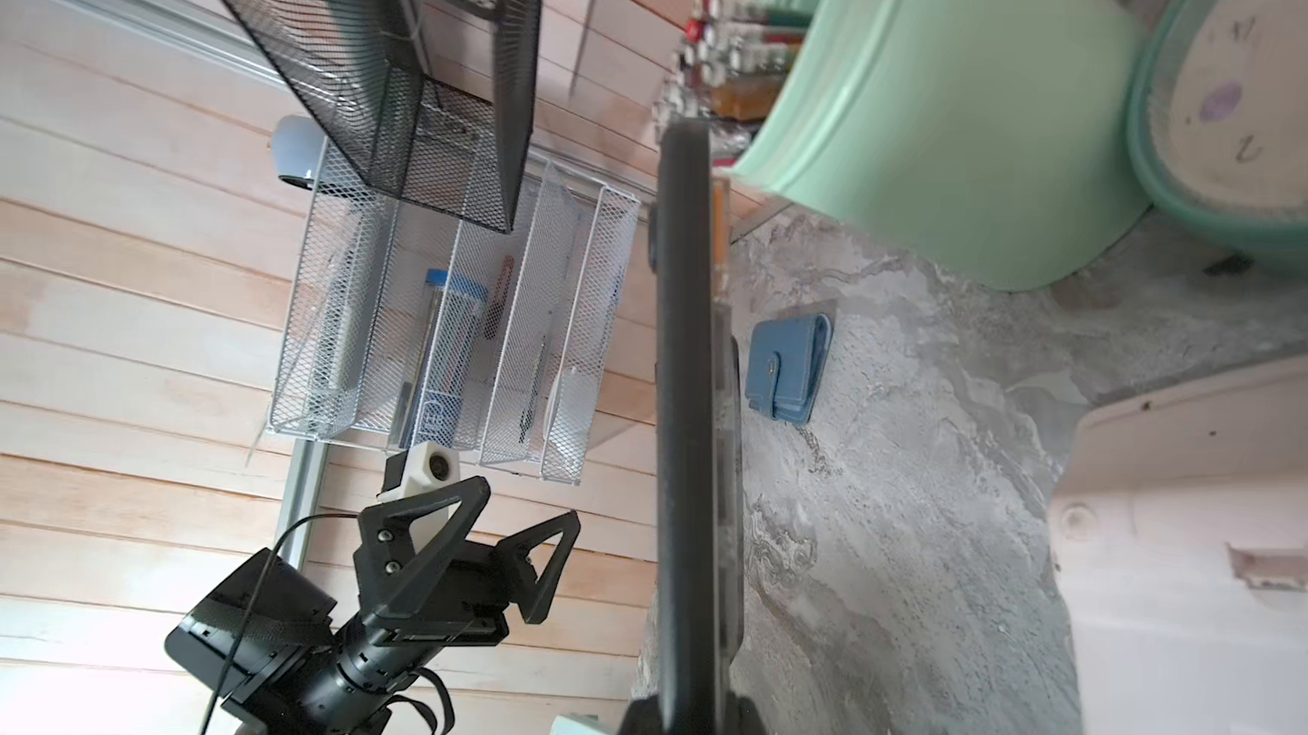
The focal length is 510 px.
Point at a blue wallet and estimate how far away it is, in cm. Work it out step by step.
Location: (787, 343)
Opposite edges: (773, 417), (795, 317)
Apparent span = √((795 - 773)² + (417 - 317)²) = 102 px
Actual span ≈ 8.1 cm
Depth = focal length · actual span / apparent span = 510 · 8.1 / 102 = 40.5 cm
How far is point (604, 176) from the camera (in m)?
0.597
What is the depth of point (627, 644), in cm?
73.4
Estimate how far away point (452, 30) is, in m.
0.451
